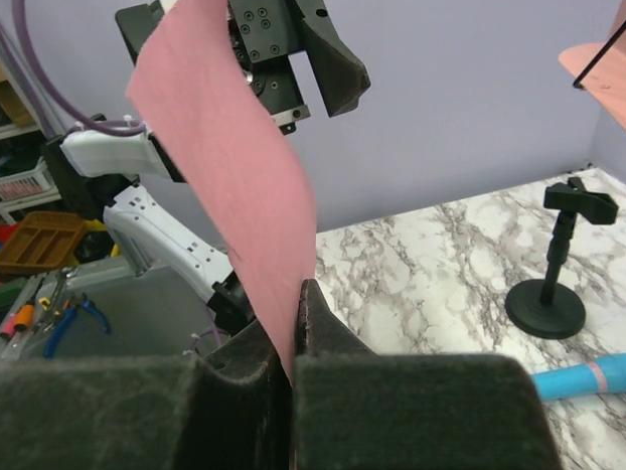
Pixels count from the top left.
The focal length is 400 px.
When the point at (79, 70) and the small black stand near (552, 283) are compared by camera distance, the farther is the point at (79, 70).
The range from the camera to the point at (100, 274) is 891 mm.
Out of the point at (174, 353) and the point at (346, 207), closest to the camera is the point at (174, 353).
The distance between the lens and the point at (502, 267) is 684 mm.
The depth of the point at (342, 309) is 686 mm.
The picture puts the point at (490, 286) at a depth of 657 mm.
